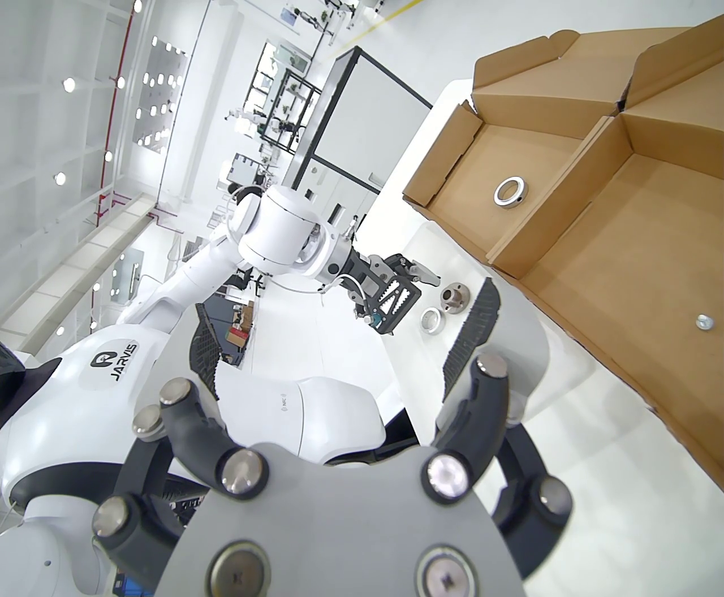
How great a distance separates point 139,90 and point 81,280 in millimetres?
3633

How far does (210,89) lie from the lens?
5.10 metres

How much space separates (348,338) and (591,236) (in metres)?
1.97

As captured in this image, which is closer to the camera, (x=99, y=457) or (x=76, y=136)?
(x=99, y=457)

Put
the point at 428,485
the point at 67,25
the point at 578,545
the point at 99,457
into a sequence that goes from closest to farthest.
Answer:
1. the point at 428,485
2. the point at 578,545
3. the point at 99,457
4. the point at 67,25

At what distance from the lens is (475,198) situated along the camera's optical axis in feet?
1.63

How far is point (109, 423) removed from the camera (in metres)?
0.35

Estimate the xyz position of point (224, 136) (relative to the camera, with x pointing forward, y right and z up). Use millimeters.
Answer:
(5499, -2469, 3157)

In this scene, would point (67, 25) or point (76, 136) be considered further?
point (76, 136)

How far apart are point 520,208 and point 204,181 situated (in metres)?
6.67

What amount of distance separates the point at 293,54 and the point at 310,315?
5.22 m

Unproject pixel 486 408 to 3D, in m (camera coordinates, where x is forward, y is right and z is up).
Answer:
(0.064, 0.034, -0.029)

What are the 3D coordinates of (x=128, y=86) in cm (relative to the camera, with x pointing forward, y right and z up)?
(455.0, -383.3, 363.8)

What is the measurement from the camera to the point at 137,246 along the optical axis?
5.56 meters

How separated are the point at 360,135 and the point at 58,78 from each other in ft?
16.94

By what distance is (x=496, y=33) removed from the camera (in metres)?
1.66

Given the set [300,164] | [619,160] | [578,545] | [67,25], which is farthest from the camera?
[67,25]

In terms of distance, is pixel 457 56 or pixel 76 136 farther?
pixel 76 136

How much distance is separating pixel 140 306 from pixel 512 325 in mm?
617

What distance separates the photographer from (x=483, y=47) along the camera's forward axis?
172.8 cm

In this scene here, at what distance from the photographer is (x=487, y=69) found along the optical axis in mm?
490

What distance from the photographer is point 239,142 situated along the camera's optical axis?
18.277 feet

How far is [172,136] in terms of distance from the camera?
5340mm
